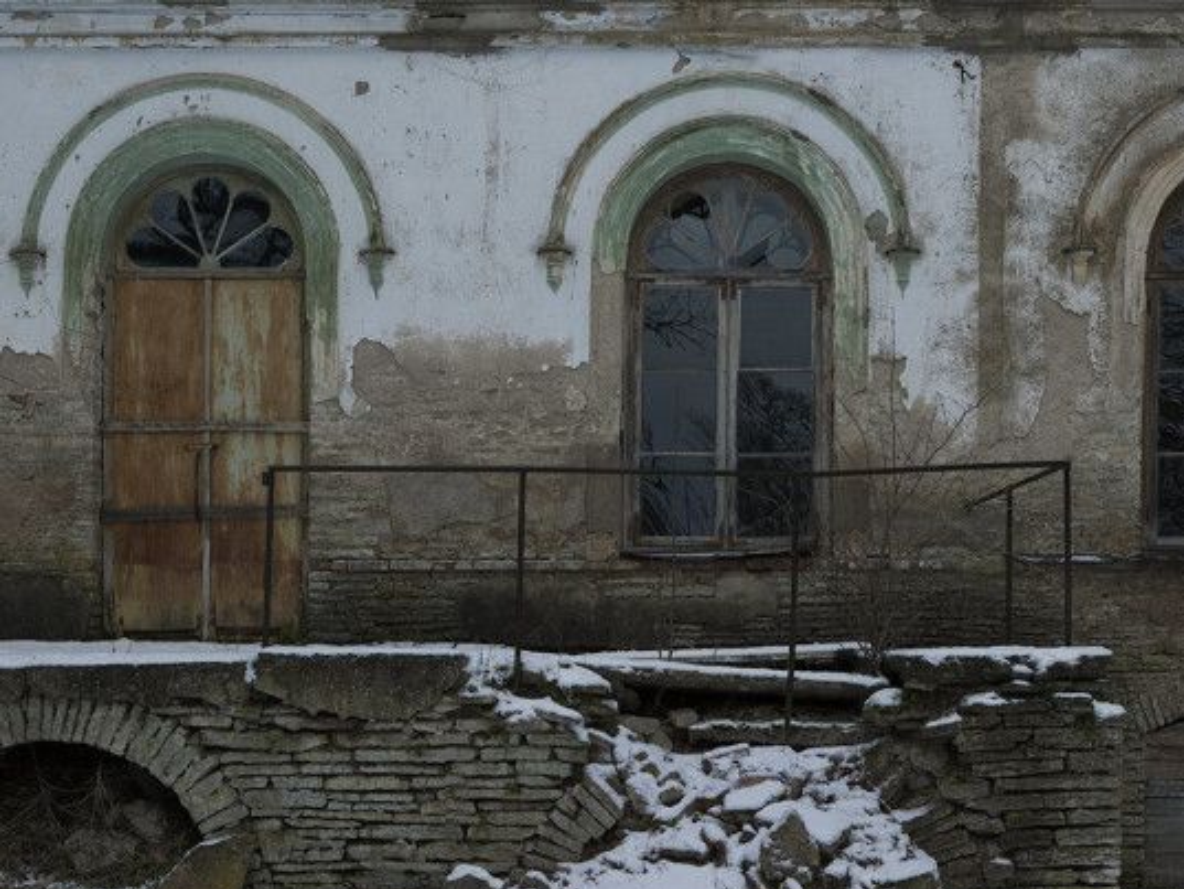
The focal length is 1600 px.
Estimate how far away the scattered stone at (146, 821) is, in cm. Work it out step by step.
Endpoints: (123, 818), (168, 818)
True size ≈ 20.8 cm
Apparent size = 168 - 123 = 45 px
Depth = focal length × true size / apparent size = 1600 × 20.8 / 45 = 739.6 cm
